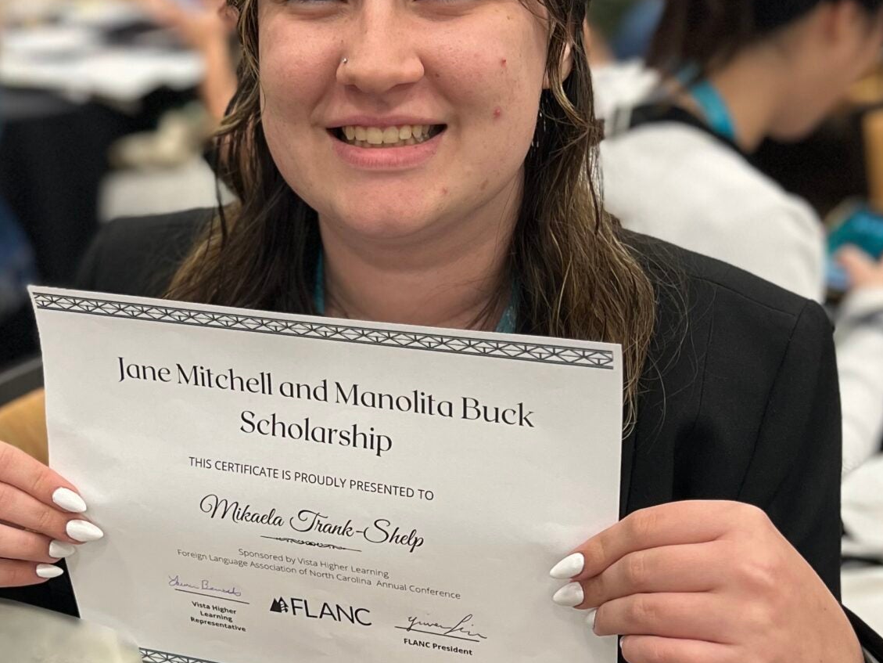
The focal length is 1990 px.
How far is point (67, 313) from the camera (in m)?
0.918
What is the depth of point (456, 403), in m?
0.868
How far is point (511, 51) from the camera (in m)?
0.972
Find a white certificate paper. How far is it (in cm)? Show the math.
Location: (335, 500)
Edge pixels: (48, 419), (616, 644)
Span in the image = √((616 - 48)² + (644 - 419)²) = 611 px
Physical span ≈ 27.7 cm
Depth = focal length × physical span / span in the image = 1990 × 27.7 / 611 = 90.2 cm
